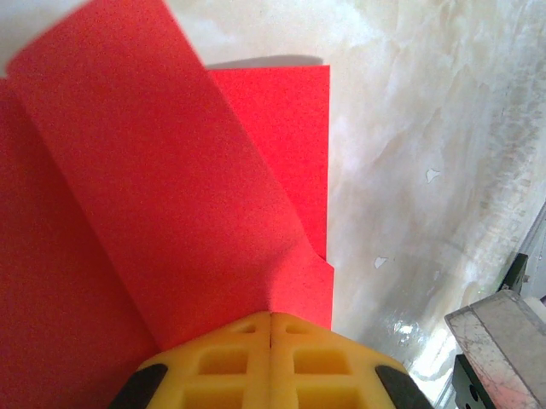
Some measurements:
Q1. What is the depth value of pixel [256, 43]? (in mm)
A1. The camera is 72 millimeters from pixel [256, 43].

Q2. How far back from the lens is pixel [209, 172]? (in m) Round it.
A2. Depth: 0.07 meters.

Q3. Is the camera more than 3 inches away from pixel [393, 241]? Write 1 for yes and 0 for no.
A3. 1

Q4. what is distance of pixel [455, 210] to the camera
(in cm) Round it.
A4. It's 20 centimeters away.

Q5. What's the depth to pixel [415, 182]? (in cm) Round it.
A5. Its depth is about 15 centimeters.

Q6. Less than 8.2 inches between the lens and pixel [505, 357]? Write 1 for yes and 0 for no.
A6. 1

